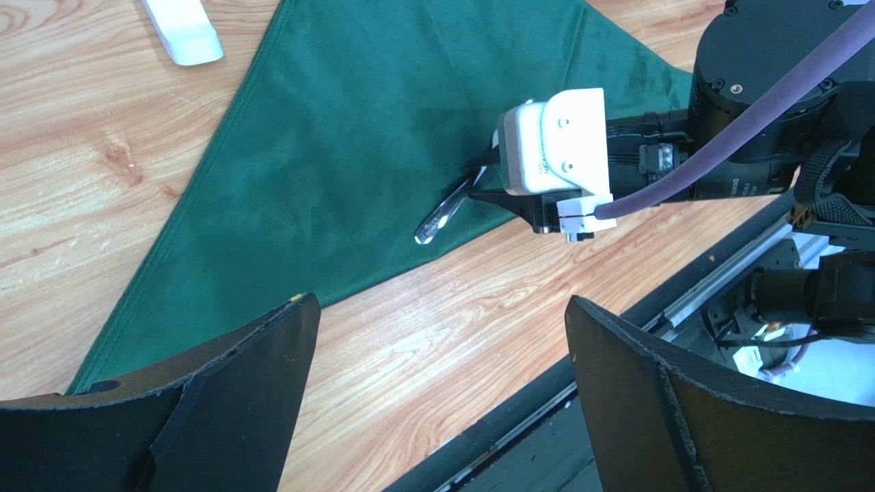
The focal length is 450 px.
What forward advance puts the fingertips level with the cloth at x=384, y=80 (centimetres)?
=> 24.5
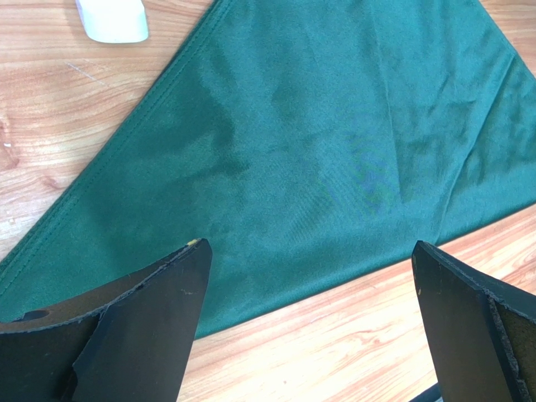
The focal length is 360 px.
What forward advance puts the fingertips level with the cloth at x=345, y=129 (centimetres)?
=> 14.3
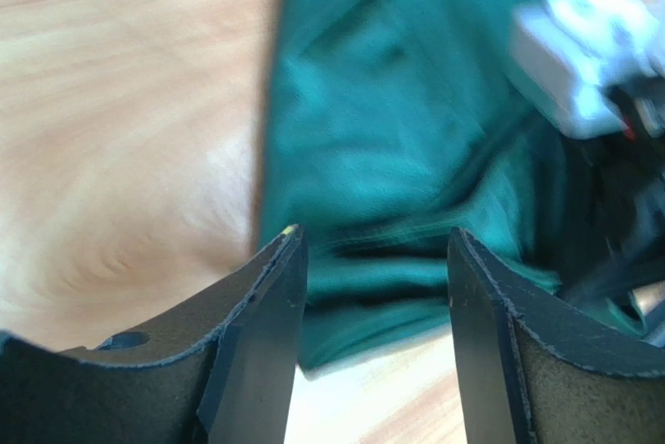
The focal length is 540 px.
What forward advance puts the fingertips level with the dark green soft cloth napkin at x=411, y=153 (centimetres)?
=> 8.9
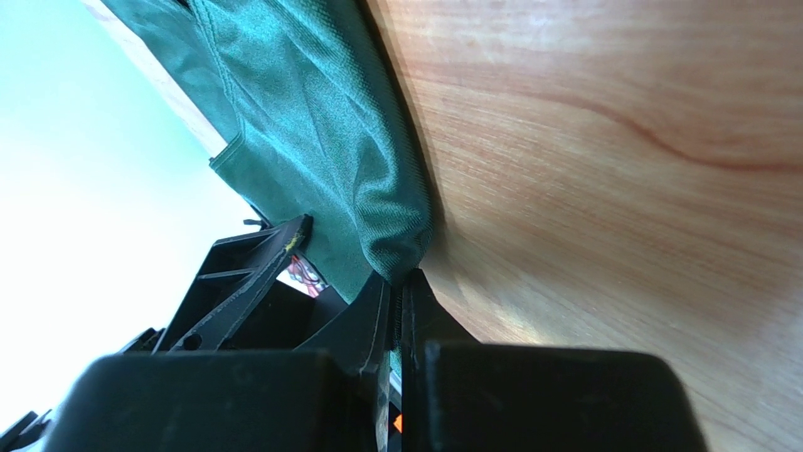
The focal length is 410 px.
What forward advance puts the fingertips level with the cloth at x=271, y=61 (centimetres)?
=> 4.3
